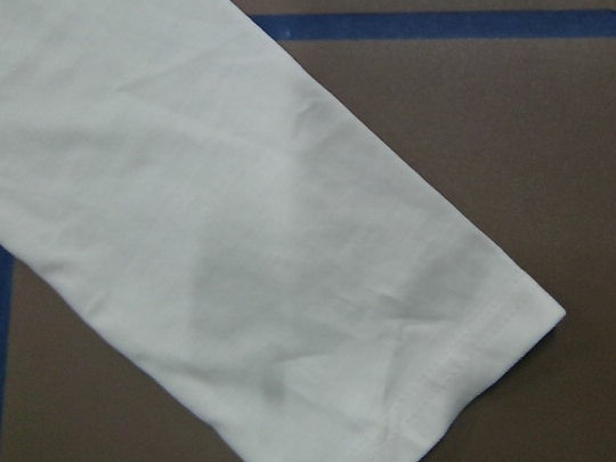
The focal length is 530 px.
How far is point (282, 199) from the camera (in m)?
0.194
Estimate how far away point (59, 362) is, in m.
0.205
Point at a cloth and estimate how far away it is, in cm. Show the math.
Location: (207, 205)
Edges: (97, 331), (320, 86)
Size in the image = √((320 - 97)² + (331 - 86)²) = 331 px
Physical size ≈ 12.6 cm
Distance from the camera = focal length × physical size / size in the image = 530 × 12.6 / 331 = 20.2 cm
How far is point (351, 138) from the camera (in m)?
0.193
